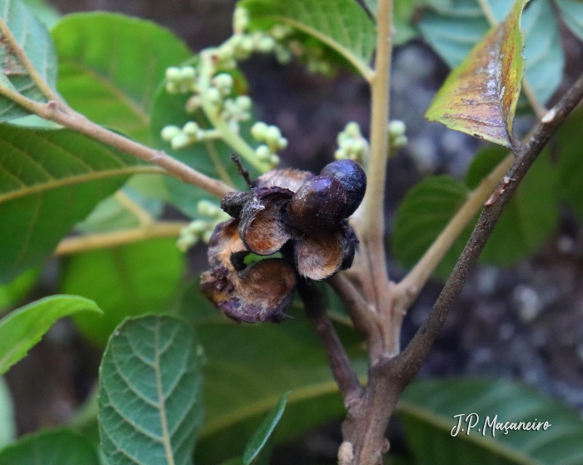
What distance is there between the flower bud cluster at 201,226 and the thin twig at 119,237 in inches?
Answer: Around 2.3 inches.
Which is nearer to the camera, would you say: the spot at pixel 72,268 or the flower bud cluster at 201,226?
Answer: The flower bud cluster at 201,226.
whether the brown branch at 331,345 is farther from the viewer than the thin twig at 119,237
Write 1 for yes and 0 for no.
Answer: 0
